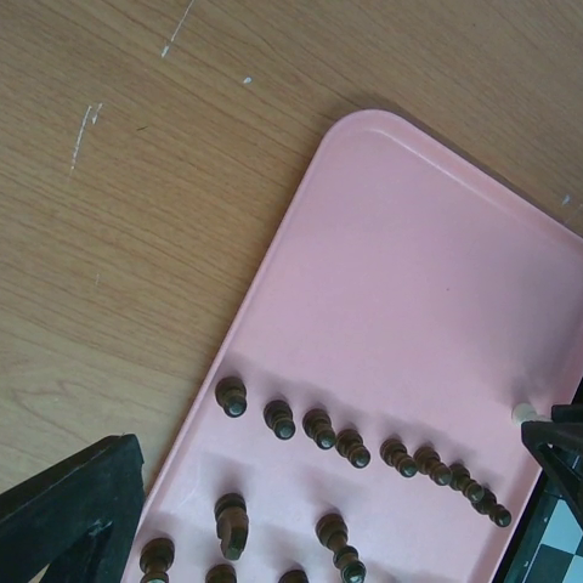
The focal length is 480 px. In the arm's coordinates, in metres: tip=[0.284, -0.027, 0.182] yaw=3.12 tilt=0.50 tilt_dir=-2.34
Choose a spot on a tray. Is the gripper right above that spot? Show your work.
Tray: at (436, 267)
Going straight down, the gripper lands at: (253, 336)
Offset right in the image ~ 0.108 m
Offset up in the image ~ 0.036 m
Image right, in the arm's axes = (cos(yaw), sin(yaw)) = (cos(3.12), sin(3.12)) = (-1.000, 0.022)
Image up, in the arm's axes = (-sin(yaw), cos(yaw)) = (-0.022, -1.000)
Move = offset right * image right + offset up * image up = 0.108 * (-1.000, 0.022) + 0.036 * (-0.022, -1.000) = (-0.109, -0.034) m
New position = tip + move = (0.284, -0.027) + (-0.109, -0.034) = (0.175, -0.061) m
Length of the move = sqrt((-0.109)**2 + (-0.034)**2) = 0.114 m
Lined up (within 0.02 m)? 0.114 >= 0.02, so no
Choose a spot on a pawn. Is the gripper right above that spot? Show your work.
Pawn: at (524, 413)
Going straight down, the gripper lands at: (253, 336)
Offset right in the image ~ 0.171 m
Offset up in the image ~ -0.058 m
Image right, in the arm's axes = (cos(yaw), sin(yaw)) = (cos(3.12), sin(3.12)) = (-1.000, 0.022)
Image up, in the arm's axes = (-sin(yaw), cos(yaw)) = (-0.022, -1.000)
Move = offset right * image right + offset up * image up = 0.171 * (-1.000, 0.022) + (-0.058) * (-0.022, -1.000) = (-0.170, 0.062) m
New position = tip + move = (0.284, -0.027) + (-0.170, 0.062) = (0.114, 0.035) m
Length of the move = sqrt((-0.170)**2 + 0.062**2) = 0.181 m
Lined up (within 0.02 m)? 0.181 >= 0.02, so no
